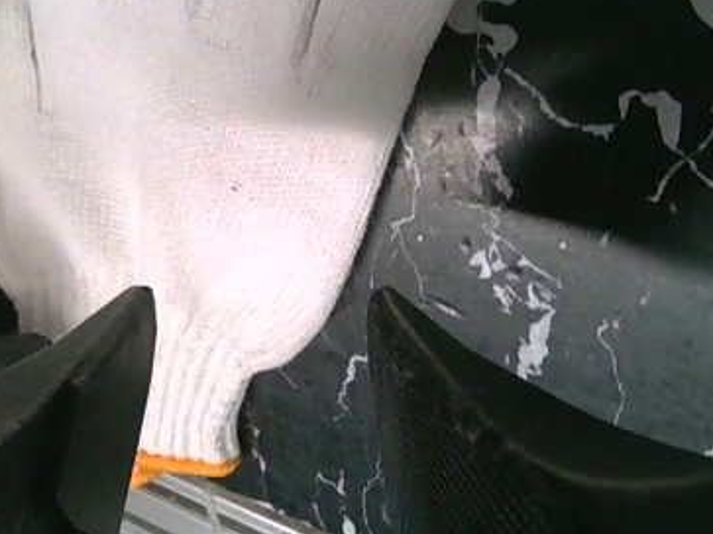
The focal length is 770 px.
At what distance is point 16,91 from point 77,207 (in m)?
0.035

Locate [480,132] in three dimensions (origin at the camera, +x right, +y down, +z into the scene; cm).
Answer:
(2.4, -2.7, 15.5)

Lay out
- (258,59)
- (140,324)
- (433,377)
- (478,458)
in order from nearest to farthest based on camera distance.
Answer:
1. (478,458)
2. (433,377)
3. (140,324)
4. (258,59)

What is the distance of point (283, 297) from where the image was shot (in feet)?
0.638

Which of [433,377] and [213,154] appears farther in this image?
[213,154]

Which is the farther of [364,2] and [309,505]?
[309,505]

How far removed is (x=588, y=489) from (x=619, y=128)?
0.103 m

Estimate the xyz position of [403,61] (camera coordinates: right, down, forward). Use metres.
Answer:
(0.009, -0.040, 0.148)

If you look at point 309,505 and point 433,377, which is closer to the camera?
point 433,377

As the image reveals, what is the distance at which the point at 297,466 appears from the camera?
0.249m

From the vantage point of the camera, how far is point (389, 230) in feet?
0.590

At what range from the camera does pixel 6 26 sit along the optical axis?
0.190 m

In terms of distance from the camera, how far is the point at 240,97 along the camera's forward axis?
166 millimetres

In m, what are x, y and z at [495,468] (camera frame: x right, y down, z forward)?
(0.012, 0.018, 0.073)

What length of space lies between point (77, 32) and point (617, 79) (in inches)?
4.84

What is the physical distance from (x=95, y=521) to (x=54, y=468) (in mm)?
23

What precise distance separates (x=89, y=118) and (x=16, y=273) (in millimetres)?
63

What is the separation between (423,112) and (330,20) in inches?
1.07

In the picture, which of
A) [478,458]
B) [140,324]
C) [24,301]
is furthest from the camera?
[24,301]

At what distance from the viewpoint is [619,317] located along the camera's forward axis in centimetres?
16.4

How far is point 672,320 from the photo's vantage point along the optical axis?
15.8 cm

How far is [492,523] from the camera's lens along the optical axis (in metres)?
0.073

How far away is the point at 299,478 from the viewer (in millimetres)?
252
